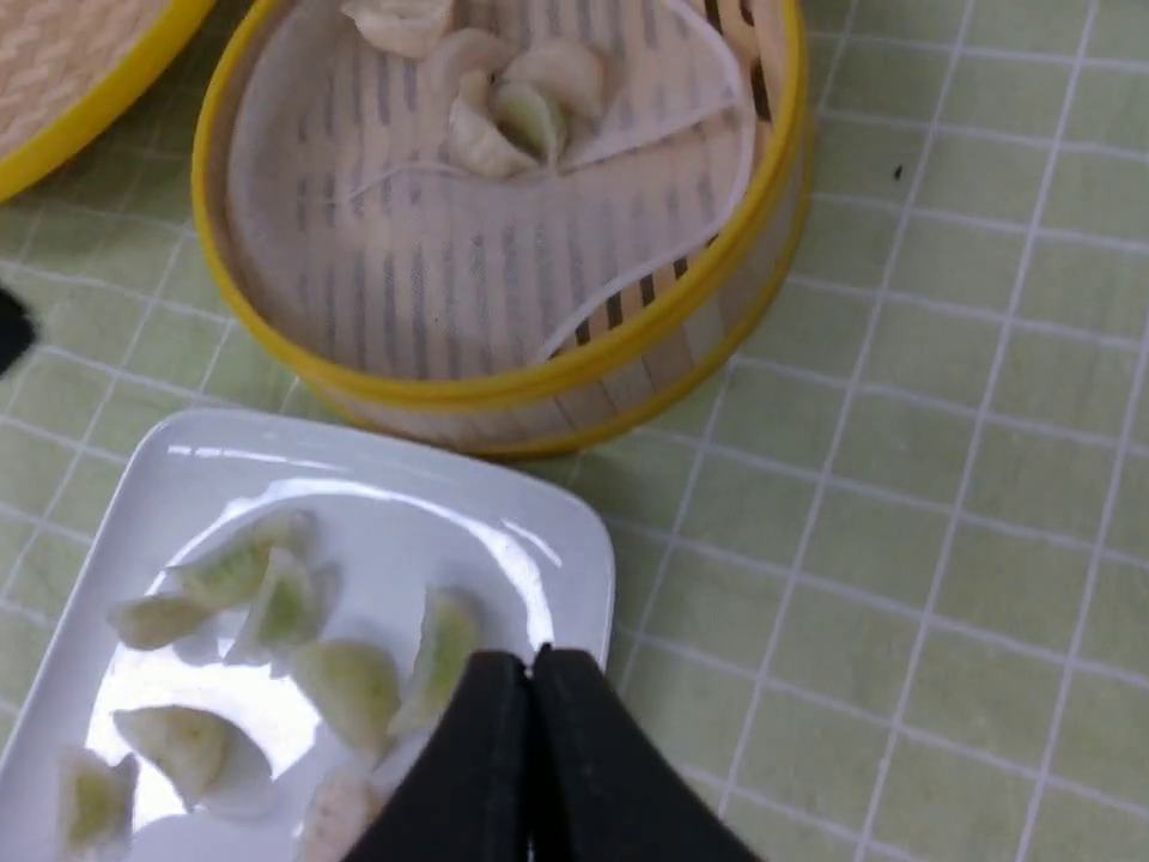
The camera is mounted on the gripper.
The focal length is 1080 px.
For horizontal centring in the image, the white dumpling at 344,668 has to move to the right.
The way the white dumpling must go, vertically in the frame, to land at the plate at 429,516 is up.
In the frame, the white dumpling relative to the steamer basket at 535,411 is on the left.
Along the image's vertical axis, the white dumpling is displaced from the steamer basket at 535,411 in this direction: down.
